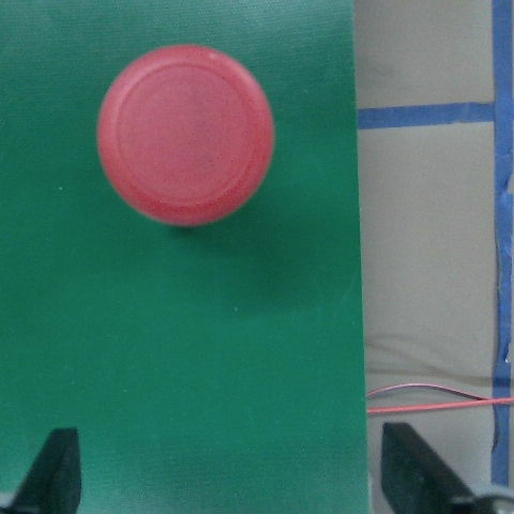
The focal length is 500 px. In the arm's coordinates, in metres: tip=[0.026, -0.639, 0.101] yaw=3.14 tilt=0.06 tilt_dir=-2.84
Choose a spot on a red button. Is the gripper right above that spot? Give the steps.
Red button: pixel (186, 133)
Where the gripper would land: (218, 404)
Error right in the picture ~ -0.011 m
Error up in the picture ~ 0.094 m
Picture right, in the arm's axes = (cos(yaw), sin(yaw)) = (cos(3.14), sin(3.14)) = (-1.000, 0.002)
Picture up, in the arm's axes = (-sin(yaw), cos(yaw)) = (-0.002, -1.000)
Move = error right * picture right + error up * picture up = -0.011 * (-1.000, 0.002) + 0.094 * (-0.002, -1.000) = (0.011, -0.094) m
Goal = tip + move = (0.026, -0.639) + (0.011, -0.094) = (0.037, -0.733) m
Distance to move = sqrt(0.011**2 + (-0.094)**2) = 0.095 m
Lined up (within 0.02 m)? 0.095 >= 0.02, so no
